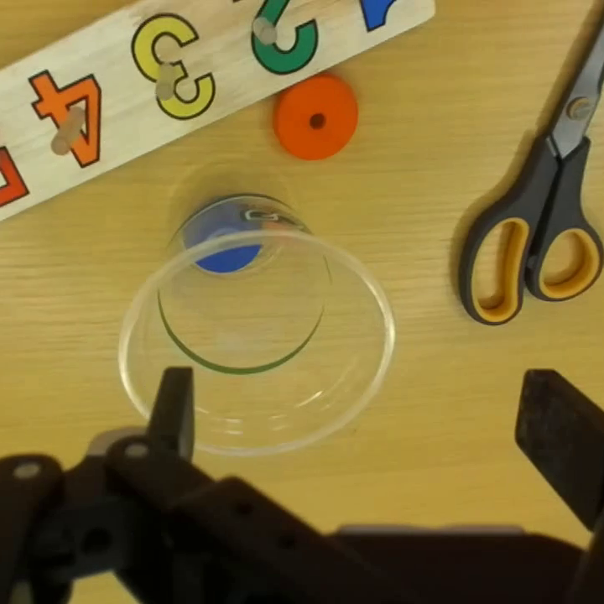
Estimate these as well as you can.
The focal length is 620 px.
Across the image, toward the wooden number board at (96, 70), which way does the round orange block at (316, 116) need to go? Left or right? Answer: left
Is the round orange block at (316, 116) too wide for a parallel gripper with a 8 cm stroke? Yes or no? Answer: no
